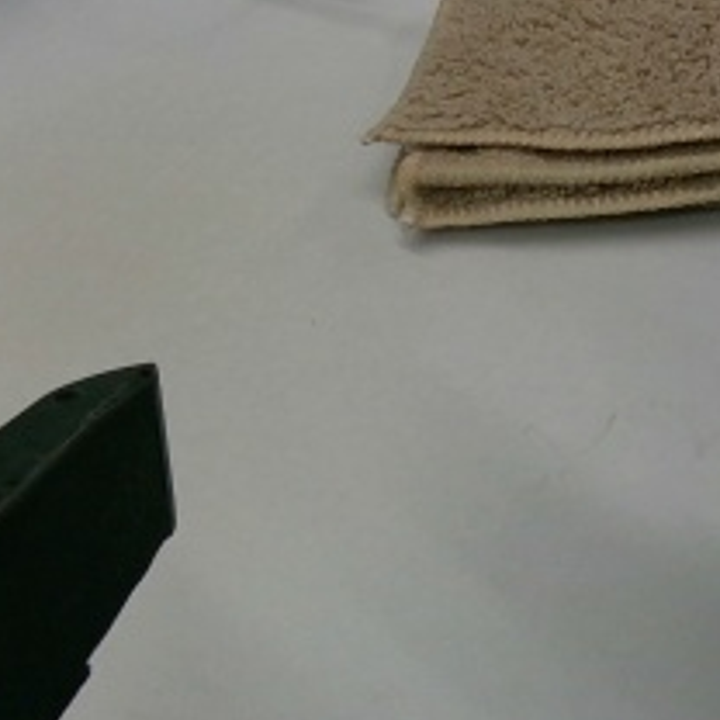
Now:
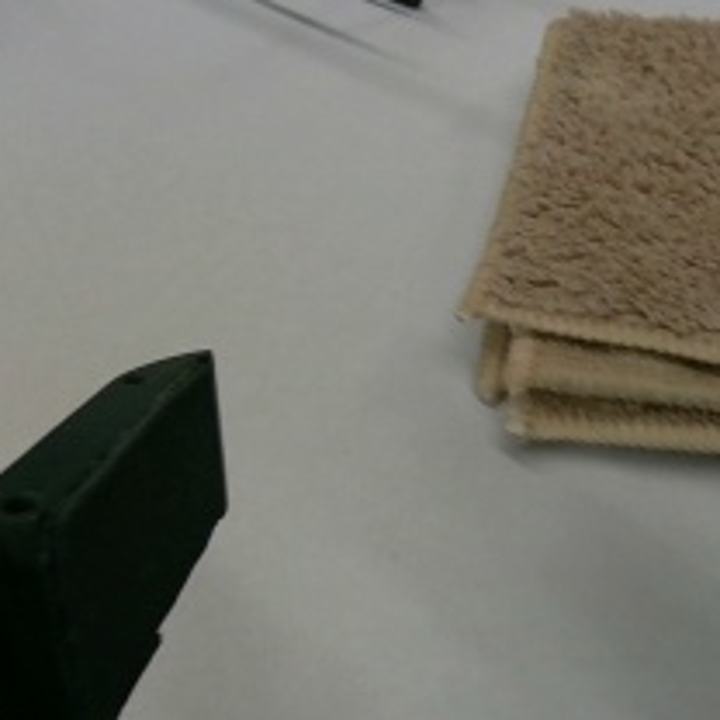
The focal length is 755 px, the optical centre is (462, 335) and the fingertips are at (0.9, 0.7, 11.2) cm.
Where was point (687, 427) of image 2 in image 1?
[540, 202]
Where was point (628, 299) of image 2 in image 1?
[493, 111]
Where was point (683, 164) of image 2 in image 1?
[554, 23]
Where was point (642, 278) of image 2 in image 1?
[506, 97]
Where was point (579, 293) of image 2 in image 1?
[458, 115]
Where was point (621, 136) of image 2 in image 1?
[507, 10]
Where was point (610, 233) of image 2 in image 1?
[486, 72]
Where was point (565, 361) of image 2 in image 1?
[443, 163]
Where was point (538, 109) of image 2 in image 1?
[447, 4]
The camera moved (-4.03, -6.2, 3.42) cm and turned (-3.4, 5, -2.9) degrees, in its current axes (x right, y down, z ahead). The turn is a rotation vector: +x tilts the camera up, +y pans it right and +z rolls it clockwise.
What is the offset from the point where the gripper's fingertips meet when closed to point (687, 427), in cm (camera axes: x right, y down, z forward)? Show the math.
In image 1: (540, 202)
Lens distortion: small
Corrected for the turn = (540, 202) rotated by (3.4, -5, 2.9) degrees = (482, 159)
Disparity in y = 159 - 427 = -268 px
Pixels from centre = 159 - 335 = -176 px
Depth = (focal length · move down - pixels from centre · move ahead) / disparity = (755 · (-6.2) - (-176) · 3.42) / (-268) = (-4681 - (-601.92)) / (-268) = -4079.08 / (-268) = 15.2 cm
Right of the camera = (x - centre x) · depth / focal length = (687 - 462) · 15.2 / 755 = 4.5 cm
Down from the camera = (y - centre y) · depth / focal length = (427 - 335) · 15.2 / 755 = 1.9 cm
From the fingertips = (right, down, depth) - fingertips = (4.5, 1.9, 15.2) - (0.9, 0.7, 11.2) = (3.6, 1.2, 4.0) cm
Between the fingers? no
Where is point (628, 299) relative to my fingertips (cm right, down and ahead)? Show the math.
In image 1: (493, 111)
Lens distortion: small
Corrected for the turn = (493, 111) rotated by (3.4, -5, 2.9) degrees = (440, 62)
Disparity in y = 62 - 299 = -237 px
Pixels from centre = 62 - 335 = -273 px
Depth = (focal length · move down - pixels from centre · move ahead) / disparity = (755 · (-6.2) - (-273) · 3.42) / (-237) = (-4681 - (-933.66)) / (-237) = -3747.34 / (-237) = 15.8 cm
Right of the camera = (x - centre x) · depth / focal length = (628 - 462) · 15.8 / 755 = 3.5 cm
Down from the camera = (y - centre y) · depth / focal length = (299 - 335) · 15.8 / 755 = -0.8 cm
From the fingertips = (right, down, depth) - fingertips = (3.5, -0.8, 15.8) - (0.9, 0.7, 11.2) = (2.6, -1.5, 4.6) cm
Between the fingers? no
